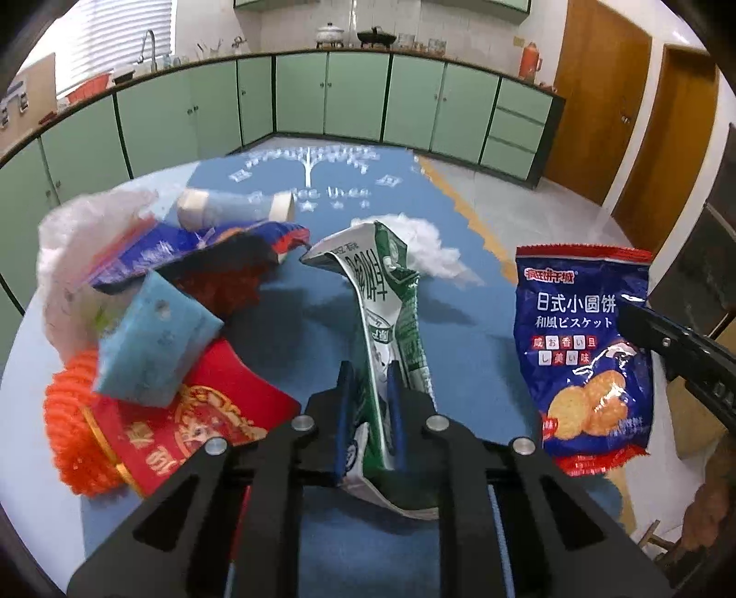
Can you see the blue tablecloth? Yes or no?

yes

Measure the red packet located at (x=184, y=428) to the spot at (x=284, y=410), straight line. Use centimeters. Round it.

5 centimeters

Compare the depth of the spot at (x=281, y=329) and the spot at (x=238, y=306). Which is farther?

the spot at (x=281, y=329)

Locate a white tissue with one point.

(x=433, y=253)

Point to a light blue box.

(x=152, y=341)

